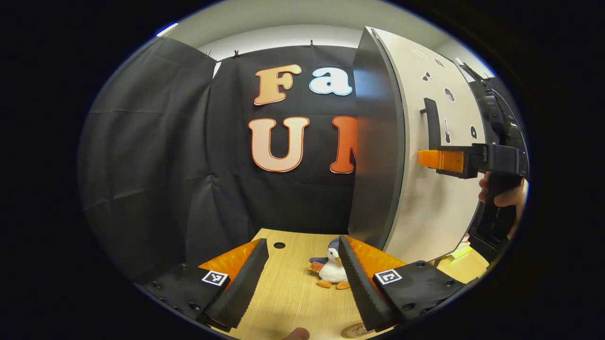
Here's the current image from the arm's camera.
(1) What distance separates the spot at pixel (238, 67) from the camera?
a. 3390 mm b. 736 mm c. 1580 mm
Solution: b. 736 mm
(2) What distance separates the spot at pixel (225, 218) from the camera?
a. 389 mm b. 788 mm
Solution: b. 788 mm
(3) What distance separates the spot at pixel (299, 171) from the camera?
a. 754 mm b. 349 mm
Solution: a. 754 mm
(4) What distance separates the spot at pixel (405, 162) from the camera?
a. 151 mm b. 96 mm c. 238 mm
Solution: c. 238 mm
(5) What distance separates the spot at pixel (347, 191) from the camera?
a. 389 mm b. 2529 mm c. 726 mm d. 1355 mm
Solution: c. 726 mm
(6) What distance separates the spot at pixel (424, 183) from the camera?
a. 685 mm b. 1170 mm c. 401 mm d. 235 mm
Solution: d. 235 mm
(7) What is the depth value of the spot at pixel (384, 189)?
a. 301 mm b. 455 mm
Solution: a. 301 mm
